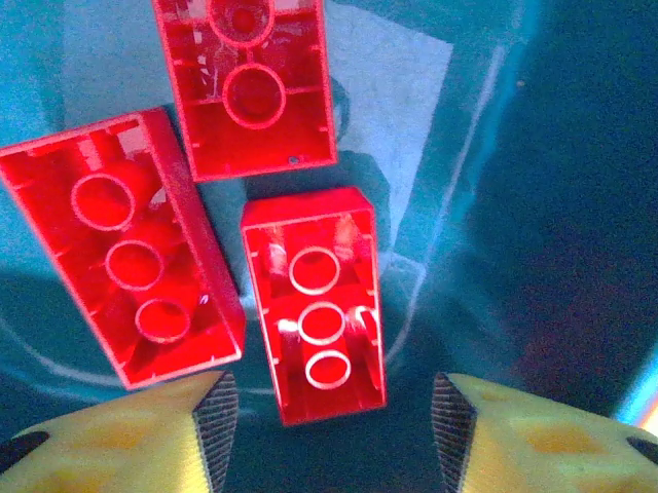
[request] Is the red lego @ (x=104, y=190) positioned less than 0.1 m from the arm's fingertips? True or false?
[reply] true
